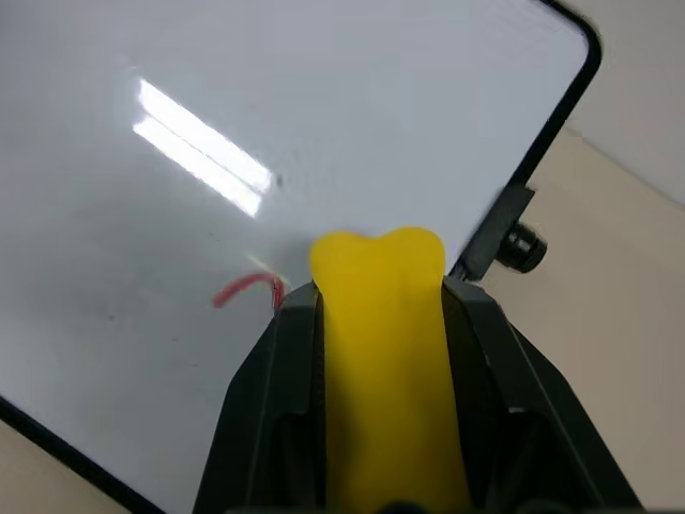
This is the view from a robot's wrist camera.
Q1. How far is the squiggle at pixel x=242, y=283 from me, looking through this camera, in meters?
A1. The camera is 0.128 m from the squiggle at pixel x=242, y=283.

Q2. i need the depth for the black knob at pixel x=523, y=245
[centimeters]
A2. Its depth is about 13.7 cm.

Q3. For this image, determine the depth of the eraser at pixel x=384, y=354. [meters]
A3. Roughly 0.086 m.

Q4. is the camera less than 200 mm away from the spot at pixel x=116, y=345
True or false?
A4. true

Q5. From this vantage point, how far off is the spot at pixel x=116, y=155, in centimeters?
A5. 12.8 cm.

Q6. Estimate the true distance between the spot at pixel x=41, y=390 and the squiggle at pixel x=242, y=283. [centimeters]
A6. I get 6.1 cm.

